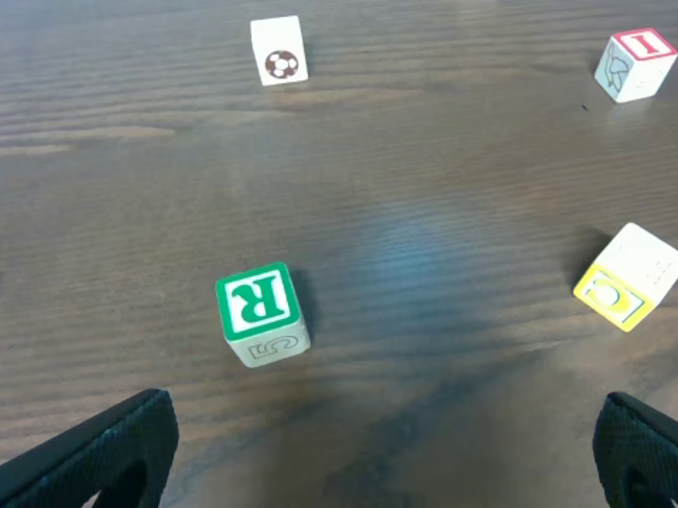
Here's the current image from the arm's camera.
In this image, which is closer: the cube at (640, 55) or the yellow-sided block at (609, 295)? The yellow-sided block is closer.
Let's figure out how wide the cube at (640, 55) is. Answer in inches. Roughly 1.6 inches.
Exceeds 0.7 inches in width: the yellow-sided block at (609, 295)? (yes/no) yes
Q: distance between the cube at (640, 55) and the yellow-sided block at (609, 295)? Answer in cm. Roughly 16.3 centimeters.
